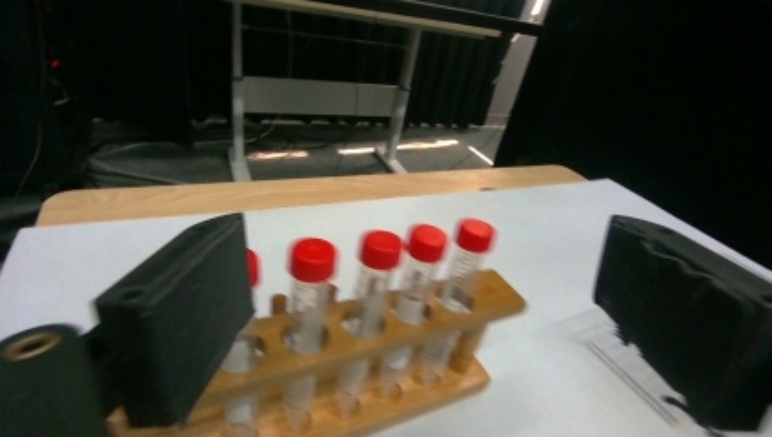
the red screw cap at x=476, y=232 physical width:
1.8 centimetres
depth of the wooden rack:
17.5 centimetres
